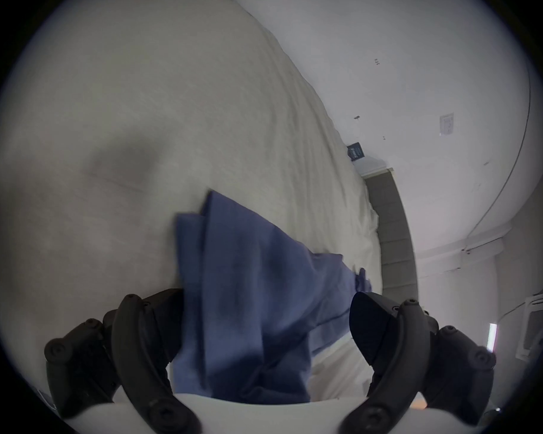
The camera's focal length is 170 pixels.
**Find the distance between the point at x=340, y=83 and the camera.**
75.8 cm, roughly.

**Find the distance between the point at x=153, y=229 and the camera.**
8.4 cm, roughly.

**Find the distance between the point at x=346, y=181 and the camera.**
59.8 cm, roughly.

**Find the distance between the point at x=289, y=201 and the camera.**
21.6 cm, roughly.

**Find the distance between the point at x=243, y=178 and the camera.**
15.6 cm, roughly.

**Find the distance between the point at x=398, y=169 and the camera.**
128.1 cm, roughly.

